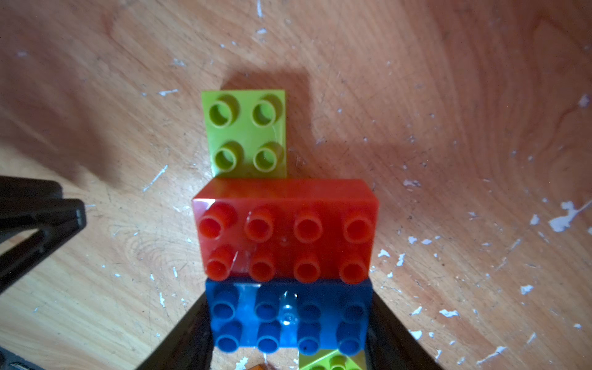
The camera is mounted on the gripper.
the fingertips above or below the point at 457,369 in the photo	Above.
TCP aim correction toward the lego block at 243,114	Left: 1.9 cm / up: 7.3 cm.
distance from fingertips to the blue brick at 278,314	1.4 cm.
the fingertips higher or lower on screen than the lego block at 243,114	Lower.
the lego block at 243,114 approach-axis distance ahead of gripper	2.0 cm.
